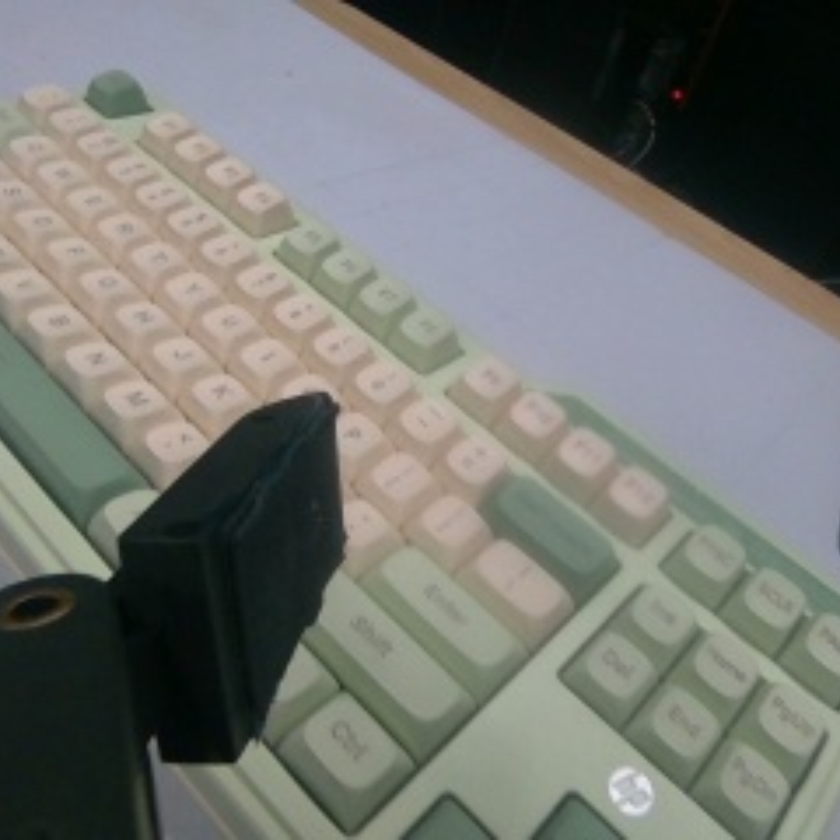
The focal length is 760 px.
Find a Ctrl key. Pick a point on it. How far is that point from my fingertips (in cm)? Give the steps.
Where the fingertips would meet: pixel (587, 445), depth ≈ 11.0 cm
Ctrl key: pixel (348, 761), depth ≈ 14.7 cm
Forward = object depth − fingertip depth = 14.7 − 11.0 = 3.7 cm
Right of the fingertips ≈ -4.4 cm
Down from the fingertips ≈ 6.3 cm
Total distance = √(forward² + right² + down²) = √(3.7² + (-4.4)² + 6.3²) = 8.5 cm
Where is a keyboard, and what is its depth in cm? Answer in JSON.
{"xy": [582, 670], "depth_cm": 17.6}
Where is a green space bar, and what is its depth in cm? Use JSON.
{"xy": [54, 439], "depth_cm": 18.2}
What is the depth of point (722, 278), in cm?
40.7
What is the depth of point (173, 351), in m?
0.211
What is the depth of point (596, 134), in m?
1.834
